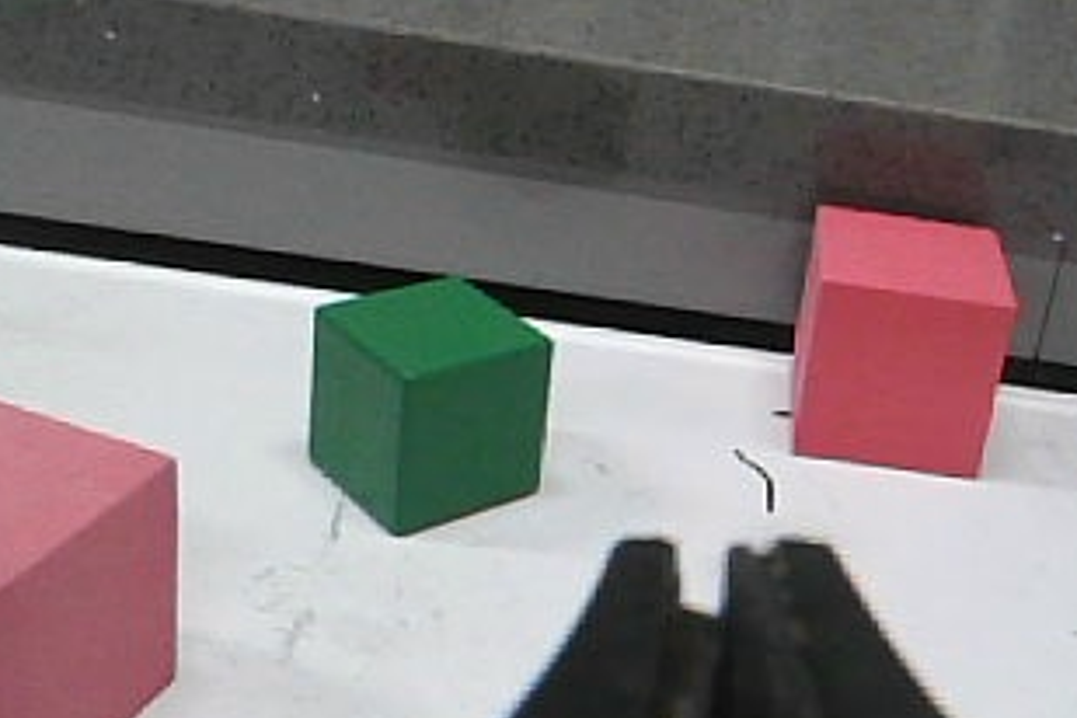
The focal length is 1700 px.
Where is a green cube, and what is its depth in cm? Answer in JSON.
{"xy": [433, 378], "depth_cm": 44.5}
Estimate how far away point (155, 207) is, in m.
0.59
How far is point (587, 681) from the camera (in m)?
0.10
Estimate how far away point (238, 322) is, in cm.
55.6
